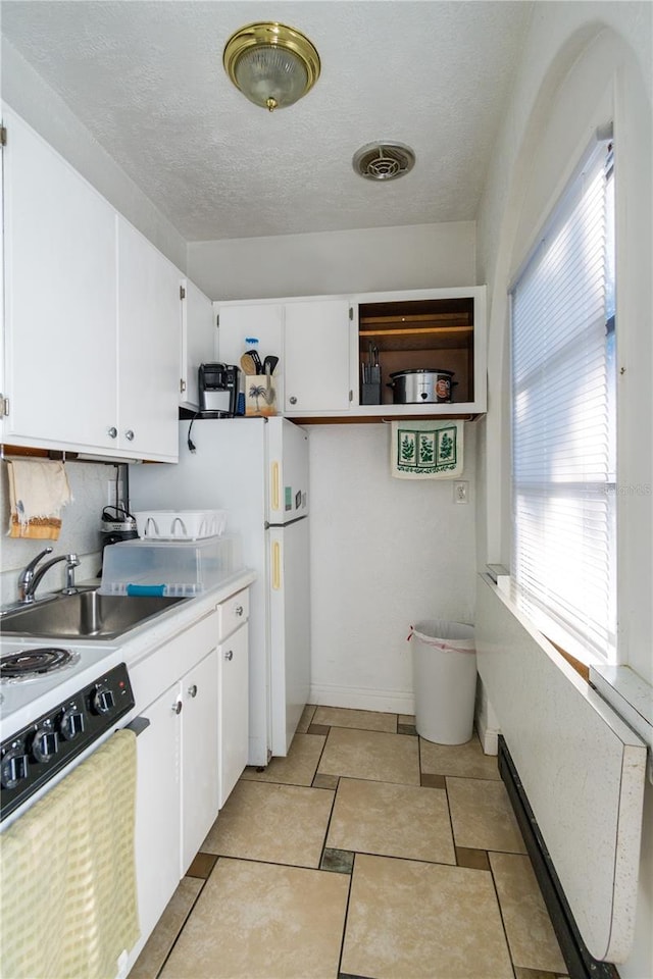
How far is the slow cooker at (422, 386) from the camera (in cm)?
241.6
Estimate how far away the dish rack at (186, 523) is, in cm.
202.1
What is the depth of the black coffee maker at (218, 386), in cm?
234.4
